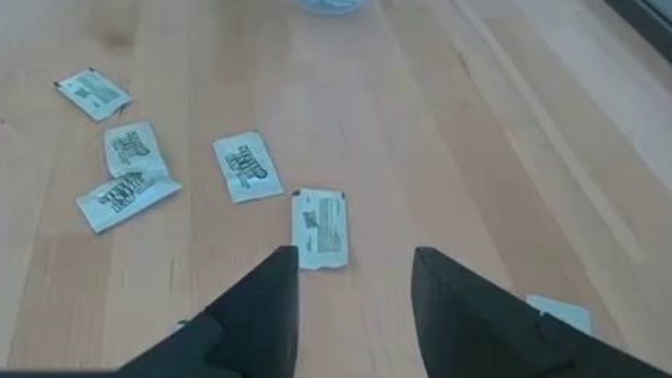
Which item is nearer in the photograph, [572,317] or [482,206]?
[572,317]

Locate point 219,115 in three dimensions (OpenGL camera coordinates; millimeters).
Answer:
(-90, 56, -389)

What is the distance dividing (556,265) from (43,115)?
37.4 centimetres

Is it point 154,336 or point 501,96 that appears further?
point 501,96

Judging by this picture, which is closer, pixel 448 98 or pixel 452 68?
pixel 448 98

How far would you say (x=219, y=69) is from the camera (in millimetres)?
428

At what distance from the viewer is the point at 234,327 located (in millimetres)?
68

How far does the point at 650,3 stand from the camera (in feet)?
1.705

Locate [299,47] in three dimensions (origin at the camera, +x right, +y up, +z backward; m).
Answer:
(-0.033, 0.126, -0.457)

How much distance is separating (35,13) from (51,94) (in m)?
0.134

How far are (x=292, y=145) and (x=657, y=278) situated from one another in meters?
0.246

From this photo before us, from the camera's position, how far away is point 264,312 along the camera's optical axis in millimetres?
73

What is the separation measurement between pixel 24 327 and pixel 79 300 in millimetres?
30

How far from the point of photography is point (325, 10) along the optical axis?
0.491m

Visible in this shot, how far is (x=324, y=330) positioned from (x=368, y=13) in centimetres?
33.8

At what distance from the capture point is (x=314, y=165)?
1.181 feet

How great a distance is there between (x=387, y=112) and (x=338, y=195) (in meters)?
0.097

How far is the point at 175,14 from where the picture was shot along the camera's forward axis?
0.481 meters

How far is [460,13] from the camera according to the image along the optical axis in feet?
1.691

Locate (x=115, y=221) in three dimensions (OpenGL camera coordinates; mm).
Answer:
(-138, -21, -313)

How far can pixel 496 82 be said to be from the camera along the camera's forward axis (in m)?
0.441

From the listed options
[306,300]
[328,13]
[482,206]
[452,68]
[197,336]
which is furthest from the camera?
[328,13]

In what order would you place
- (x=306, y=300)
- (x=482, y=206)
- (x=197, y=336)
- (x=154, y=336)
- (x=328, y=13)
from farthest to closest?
(x=328, y=13) > (x=482, y=206) > (x=306, y=300) > (x=154, y=336) > (x=197, y=336)
